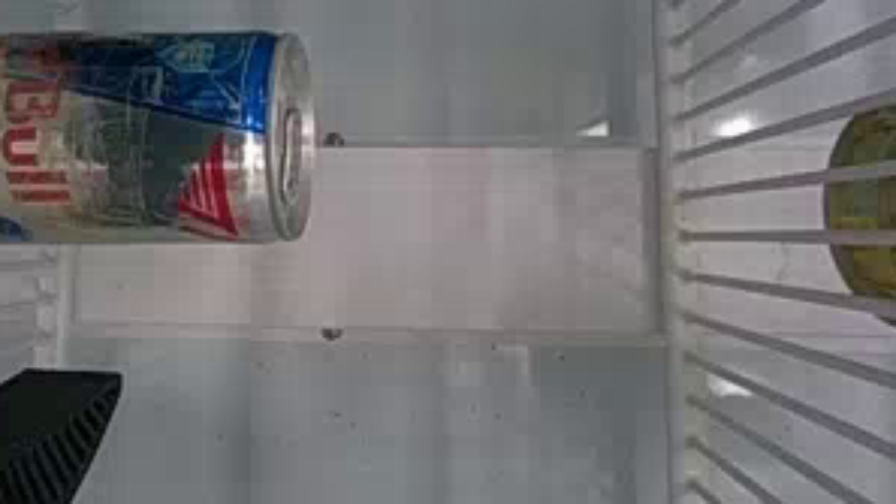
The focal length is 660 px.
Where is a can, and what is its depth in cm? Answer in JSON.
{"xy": [46, 137], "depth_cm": 14.3}
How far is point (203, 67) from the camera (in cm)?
14.4
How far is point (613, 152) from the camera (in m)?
0.294
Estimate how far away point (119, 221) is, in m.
0.149
